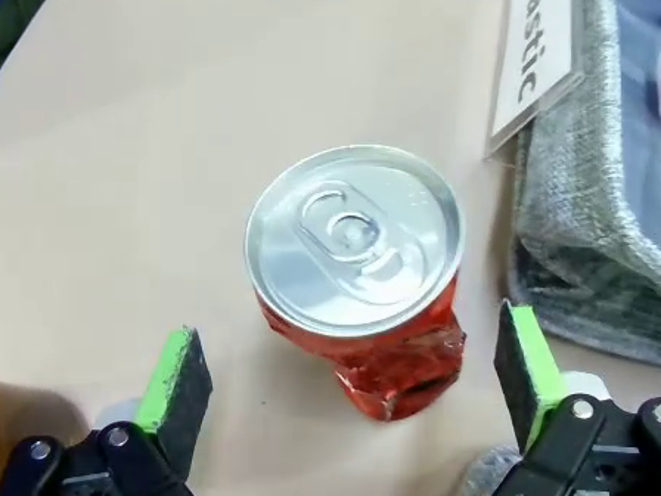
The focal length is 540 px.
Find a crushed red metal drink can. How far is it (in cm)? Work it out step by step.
Position in the image: (354, 236)
Edges: (253, 282), (455, 282)
Apparent size = 455 - 253 = 202 px
Real size ≈ 4.5 cm
Depth = focal length * real size / apparent size = 540 * 4.5 / 202 = 12.0 cm
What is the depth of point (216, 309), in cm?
23.9
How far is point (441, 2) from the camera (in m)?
0.29
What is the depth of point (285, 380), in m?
0.22
